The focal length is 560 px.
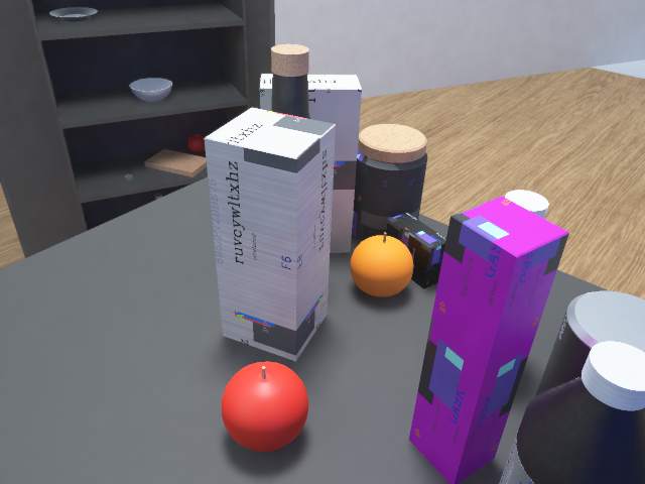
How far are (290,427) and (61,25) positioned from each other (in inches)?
69.46

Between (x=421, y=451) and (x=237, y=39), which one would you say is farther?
(x=237, y=39)

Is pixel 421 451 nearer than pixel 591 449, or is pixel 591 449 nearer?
pixel 591 449

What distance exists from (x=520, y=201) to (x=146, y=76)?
199.0 centimetres

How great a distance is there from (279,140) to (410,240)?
215 mm

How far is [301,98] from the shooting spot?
453 mm

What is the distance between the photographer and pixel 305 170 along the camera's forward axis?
1.281 ft

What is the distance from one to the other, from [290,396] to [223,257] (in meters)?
0.13

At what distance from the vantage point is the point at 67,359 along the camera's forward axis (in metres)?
0.47

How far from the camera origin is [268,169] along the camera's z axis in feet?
1.26

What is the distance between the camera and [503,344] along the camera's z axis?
31.7 centimetres

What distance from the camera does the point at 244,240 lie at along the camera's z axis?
1.409ft

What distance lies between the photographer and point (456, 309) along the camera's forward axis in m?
0.33

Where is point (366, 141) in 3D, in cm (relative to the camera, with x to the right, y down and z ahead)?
(4.5, -10.2, 57.1)

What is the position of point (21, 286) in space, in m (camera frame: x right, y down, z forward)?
(-0.296, 0.044, 0.550)

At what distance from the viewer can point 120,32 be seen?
5.707 feet

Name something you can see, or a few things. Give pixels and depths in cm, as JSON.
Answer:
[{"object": "box", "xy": [419, 247], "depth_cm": 55.0}, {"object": "jar", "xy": [387, 176], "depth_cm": 56.8}]

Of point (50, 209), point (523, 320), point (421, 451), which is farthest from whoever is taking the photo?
point (50, 209)
